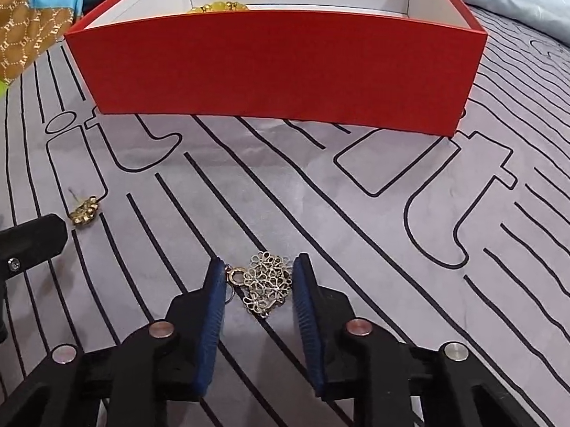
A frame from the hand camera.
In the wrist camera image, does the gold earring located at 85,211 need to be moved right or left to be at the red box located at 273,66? Right.
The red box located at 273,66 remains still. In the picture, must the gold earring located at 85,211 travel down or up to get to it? Up.
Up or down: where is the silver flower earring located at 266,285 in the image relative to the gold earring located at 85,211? Down.
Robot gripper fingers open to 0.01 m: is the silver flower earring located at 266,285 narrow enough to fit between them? Nope.
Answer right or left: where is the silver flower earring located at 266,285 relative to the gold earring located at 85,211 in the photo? Right.
